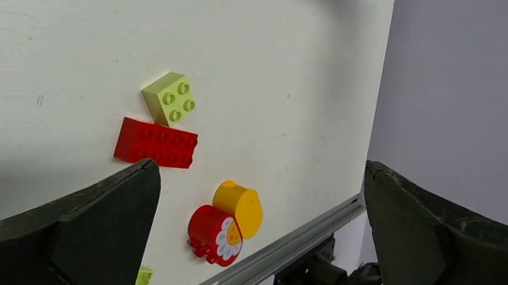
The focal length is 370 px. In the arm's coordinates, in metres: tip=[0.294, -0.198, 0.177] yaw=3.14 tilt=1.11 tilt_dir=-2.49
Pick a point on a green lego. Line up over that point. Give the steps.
Green lego: at (169, 97)
Where the gripper would land: (51, 112)
Gap right in the image ≈ 0.079 m
Gap up in the image ≈ -0.004 m
Image right, in the arm's axes = (cos(yaw), sin(yaw)) = (cos(3.14), sin(3.14)) = (-1.000, 0.002)
Image up, in the arm's axes = (-sin(yaw), cos(yaw)) = (-0.002, -1.000)
Move = gap right × image right + gap up × image up = 0.079 × (-1.000, 0.002) + (-0.004) × (-0.002, -1.000) = (-0.079, 0.004) m
New position = tip + move = (0.294, -0.198) + (-0.079, 0.004) = (0.215, -0.194) m
Length of the move = √((-0.079)² + 0.004²) = 0.079 m
Lined up before moving (within 0.02 m)? 0.079 ≥ 0.02, so no
